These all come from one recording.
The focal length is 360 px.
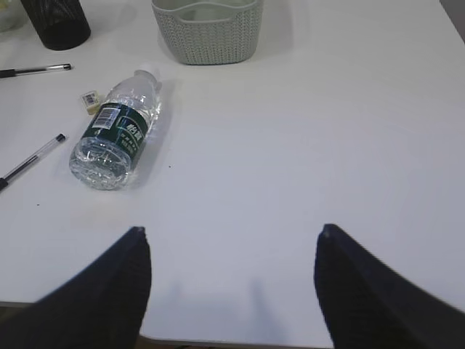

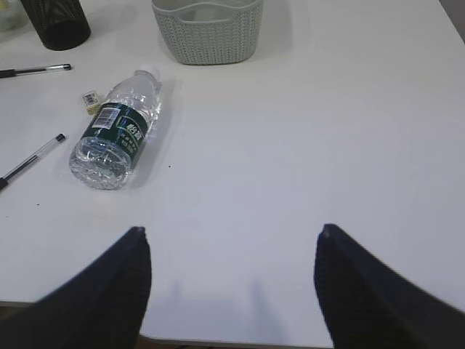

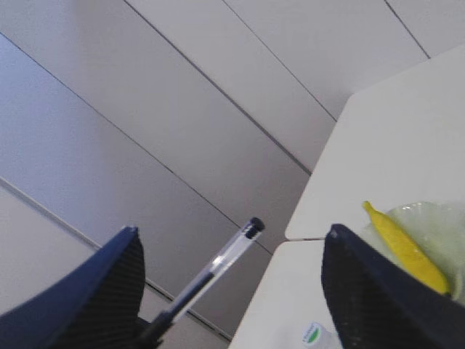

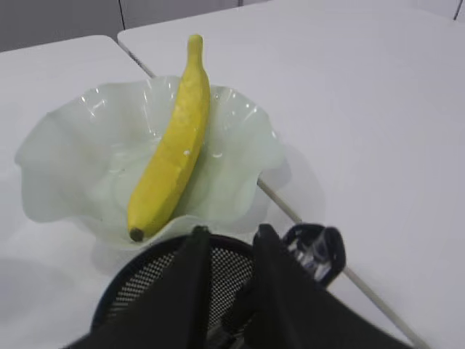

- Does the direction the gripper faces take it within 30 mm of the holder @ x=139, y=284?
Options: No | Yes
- No
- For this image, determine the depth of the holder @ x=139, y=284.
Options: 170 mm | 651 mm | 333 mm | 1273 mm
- 170 mm
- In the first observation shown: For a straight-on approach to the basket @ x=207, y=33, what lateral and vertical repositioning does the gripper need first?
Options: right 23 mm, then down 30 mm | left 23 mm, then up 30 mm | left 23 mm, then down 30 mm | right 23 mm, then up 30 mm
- left 23 mm, then up 30 mm
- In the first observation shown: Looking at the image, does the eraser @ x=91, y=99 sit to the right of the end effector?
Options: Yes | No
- No
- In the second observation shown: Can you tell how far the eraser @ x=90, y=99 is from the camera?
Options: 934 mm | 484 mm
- 484 mm
